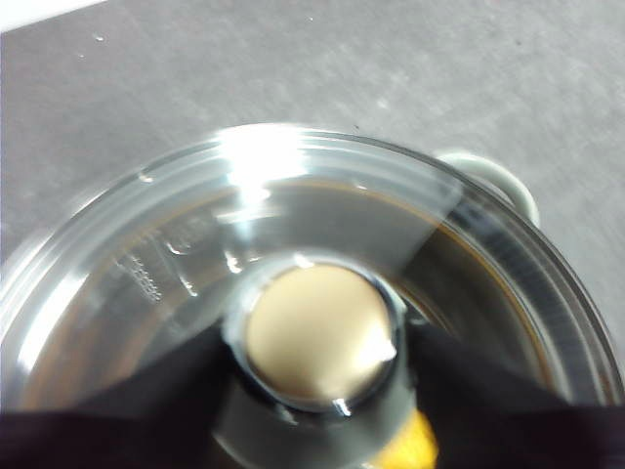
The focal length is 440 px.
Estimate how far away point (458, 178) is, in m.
0.216
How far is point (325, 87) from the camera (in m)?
0.430
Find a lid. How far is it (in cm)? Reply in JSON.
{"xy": [148, 266], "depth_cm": 20.3}
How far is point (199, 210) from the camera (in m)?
0.209
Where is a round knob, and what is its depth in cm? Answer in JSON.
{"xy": [317, 326], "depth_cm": 11.8}
